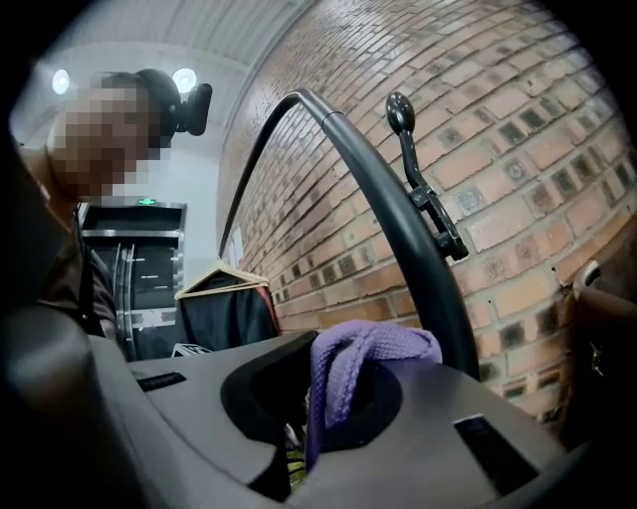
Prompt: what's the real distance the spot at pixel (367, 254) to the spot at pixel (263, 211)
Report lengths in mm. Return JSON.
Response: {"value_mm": 631}

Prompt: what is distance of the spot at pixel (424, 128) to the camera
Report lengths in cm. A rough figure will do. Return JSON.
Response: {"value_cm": 22}

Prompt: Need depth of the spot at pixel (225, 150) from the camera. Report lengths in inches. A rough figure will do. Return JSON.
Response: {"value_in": 92}

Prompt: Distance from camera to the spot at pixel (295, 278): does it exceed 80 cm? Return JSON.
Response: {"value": false}

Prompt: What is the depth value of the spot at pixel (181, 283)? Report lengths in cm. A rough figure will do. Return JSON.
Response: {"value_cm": 165}

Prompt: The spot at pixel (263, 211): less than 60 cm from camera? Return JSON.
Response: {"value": false}

